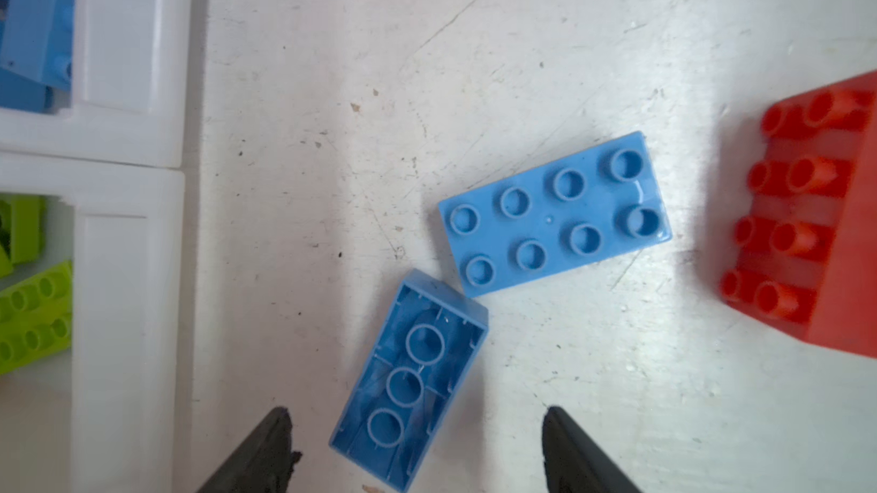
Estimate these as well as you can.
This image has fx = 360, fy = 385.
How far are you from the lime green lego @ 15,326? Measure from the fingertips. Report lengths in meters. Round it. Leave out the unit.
0.18

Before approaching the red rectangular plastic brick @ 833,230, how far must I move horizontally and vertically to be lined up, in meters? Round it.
right: 0.10, up: 0.05

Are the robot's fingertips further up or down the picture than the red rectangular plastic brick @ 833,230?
down

